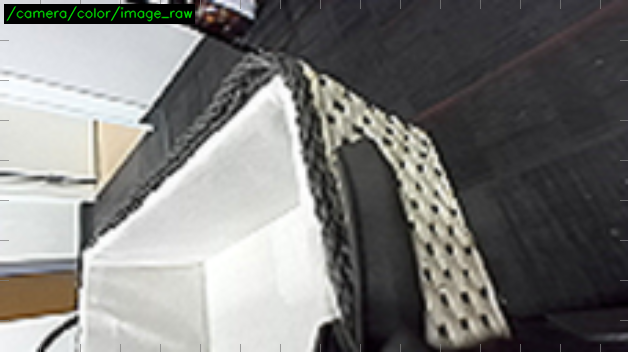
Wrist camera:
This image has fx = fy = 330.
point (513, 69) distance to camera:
2.5 ft.
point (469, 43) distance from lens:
2.8 ft.
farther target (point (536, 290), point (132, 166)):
Point (132, 166).
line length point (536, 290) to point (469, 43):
2.0 ft.
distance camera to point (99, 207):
9.8 ft.
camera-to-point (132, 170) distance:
8.0 ft.
